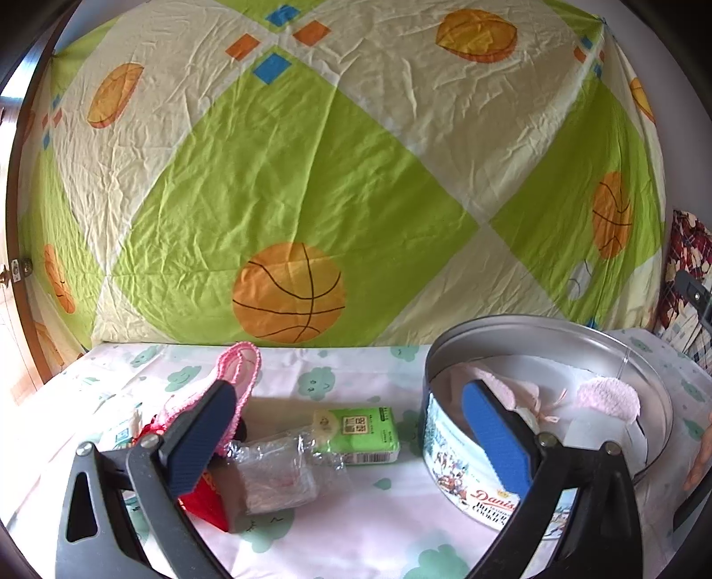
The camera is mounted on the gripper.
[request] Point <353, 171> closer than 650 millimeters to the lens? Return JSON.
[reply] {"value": true}
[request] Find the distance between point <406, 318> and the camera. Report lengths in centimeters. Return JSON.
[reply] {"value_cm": 37.0}
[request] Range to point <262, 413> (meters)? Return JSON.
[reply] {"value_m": 0.259}
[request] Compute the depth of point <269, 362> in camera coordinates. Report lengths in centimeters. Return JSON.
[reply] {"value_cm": 35.5}
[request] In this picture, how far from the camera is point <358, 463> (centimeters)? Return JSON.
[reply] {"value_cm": 18.9}
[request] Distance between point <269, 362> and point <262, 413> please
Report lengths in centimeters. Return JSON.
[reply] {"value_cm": 10.4}
